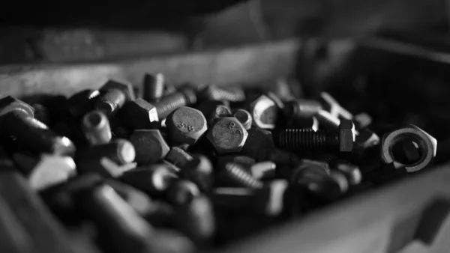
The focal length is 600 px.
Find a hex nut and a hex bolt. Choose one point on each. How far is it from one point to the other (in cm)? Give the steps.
Hex nut: at (415, 137), depth ≈ 30.7 cm
Hex bolt: at (319, 139), depth ≈ 31.6 cm
Gap across the image ≈ 4.8 cm
Depth gap = 31.6 − 30.7 = 0.9 cm
Total distance = √(gap across the image² + depth gap²) = √(4.8² + 0.9²) = 4.9 cm
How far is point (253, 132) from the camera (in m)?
0.32
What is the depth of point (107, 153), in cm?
27.5
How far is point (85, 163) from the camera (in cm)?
27.5
